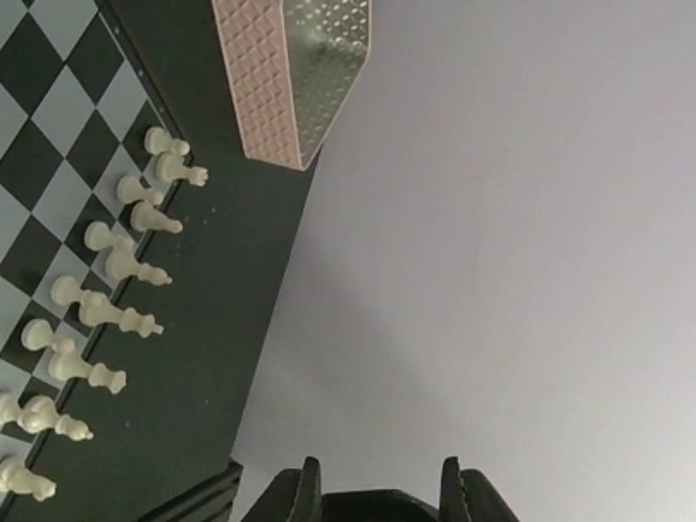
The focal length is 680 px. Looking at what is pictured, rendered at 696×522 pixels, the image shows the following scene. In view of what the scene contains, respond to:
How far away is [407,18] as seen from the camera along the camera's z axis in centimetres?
79.8

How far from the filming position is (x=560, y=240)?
741 mm

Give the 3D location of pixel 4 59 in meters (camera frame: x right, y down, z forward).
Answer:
(-0.139, -0.082, 0.278)

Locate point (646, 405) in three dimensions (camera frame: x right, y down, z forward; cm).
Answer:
(31.9, 15.4, 70.3)

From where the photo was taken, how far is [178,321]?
0.531m

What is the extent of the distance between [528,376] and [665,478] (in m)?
0.176

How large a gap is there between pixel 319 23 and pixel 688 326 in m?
0.491

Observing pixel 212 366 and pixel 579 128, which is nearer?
pixel 212 366

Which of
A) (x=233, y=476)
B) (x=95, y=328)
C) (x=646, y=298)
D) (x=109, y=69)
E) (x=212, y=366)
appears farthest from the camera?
(x=233, y=476)

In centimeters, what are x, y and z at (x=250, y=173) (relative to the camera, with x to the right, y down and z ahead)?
(-8.3, -7.5, 58.4)

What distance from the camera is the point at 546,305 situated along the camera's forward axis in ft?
2.419

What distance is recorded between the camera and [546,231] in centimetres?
74.5

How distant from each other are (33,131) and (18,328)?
0.096 meters

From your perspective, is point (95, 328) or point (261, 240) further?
point (261, 240)

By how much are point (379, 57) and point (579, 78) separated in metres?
0.231

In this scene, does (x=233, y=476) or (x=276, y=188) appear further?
(x=233, y=476)

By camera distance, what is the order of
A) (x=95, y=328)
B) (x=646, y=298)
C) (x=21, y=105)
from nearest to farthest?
(x=21, y=105) < (x=95, y=328) < (x=646, y=298)

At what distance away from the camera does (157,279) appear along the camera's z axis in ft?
1.314

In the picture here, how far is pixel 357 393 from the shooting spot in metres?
0.771

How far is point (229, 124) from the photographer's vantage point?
20.60 inches

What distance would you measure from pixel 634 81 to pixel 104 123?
23.89 inches

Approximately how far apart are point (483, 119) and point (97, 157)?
1.694 feet

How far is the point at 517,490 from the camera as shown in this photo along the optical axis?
72.4 cm
